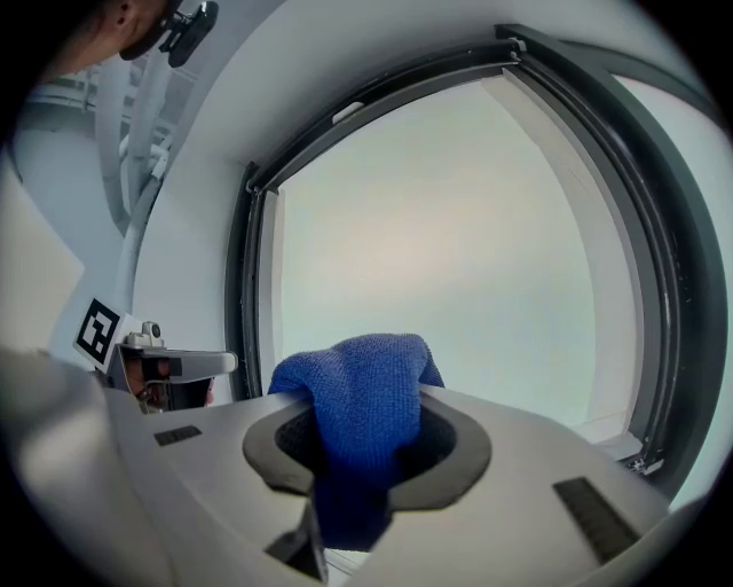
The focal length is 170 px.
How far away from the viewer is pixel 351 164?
368 mm

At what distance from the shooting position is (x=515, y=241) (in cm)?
19.7

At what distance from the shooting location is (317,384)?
2.88 inches

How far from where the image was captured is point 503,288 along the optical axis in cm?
20.4

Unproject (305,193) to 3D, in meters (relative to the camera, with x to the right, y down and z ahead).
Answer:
(-0.180, -0.294, 0.450)

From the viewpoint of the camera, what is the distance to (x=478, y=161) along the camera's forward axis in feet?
0.736

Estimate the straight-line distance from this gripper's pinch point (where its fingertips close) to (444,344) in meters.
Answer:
0.183

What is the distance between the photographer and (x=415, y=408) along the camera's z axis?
6.9cm

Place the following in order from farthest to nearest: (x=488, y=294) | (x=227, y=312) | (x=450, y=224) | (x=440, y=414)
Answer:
(x=227, y=312)
(x=450, y=224)
(x=488, y=294)
(x=440, y=414)

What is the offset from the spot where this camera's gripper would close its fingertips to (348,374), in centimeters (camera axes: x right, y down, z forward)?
(-0.2, -1.4, -2.7)

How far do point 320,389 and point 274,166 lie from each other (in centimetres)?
61.1

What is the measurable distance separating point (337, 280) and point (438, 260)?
0.655 ft

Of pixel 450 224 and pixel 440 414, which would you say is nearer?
pixel 440 414

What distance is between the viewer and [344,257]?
0.350m

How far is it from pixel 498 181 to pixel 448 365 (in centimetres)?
30.1

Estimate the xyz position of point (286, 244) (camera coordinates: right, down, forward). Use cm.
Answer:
(-23.1, -14.2, 46.6)

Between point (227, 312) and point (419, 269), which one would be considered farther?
point (227, 312)

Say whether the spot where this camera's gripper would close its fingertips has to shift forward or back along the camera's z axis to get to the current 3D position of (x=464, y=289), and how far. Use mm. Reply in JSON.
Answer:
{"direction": "forward", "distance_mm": 126}

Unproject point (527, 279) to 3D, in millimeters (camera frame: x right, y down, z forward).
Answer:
(221, -20, 187)

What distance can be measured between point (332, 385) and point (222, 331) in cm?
53.9

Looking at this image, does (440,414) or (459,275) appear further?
(459,275)

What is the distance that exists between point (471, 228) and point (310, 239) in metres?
0.350

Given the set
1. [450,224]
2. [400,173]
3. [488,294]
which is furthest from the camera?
[400,173]

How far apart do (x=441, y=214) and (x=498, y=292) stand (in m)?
0.150

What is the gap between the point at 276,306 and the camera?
1.525ft

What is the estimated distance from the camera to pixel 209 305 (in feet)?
1.296

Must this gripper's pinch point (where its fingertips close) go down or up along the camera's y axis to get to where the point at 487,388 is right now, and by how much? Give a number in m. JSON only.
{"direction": "down", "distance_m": 0.082}
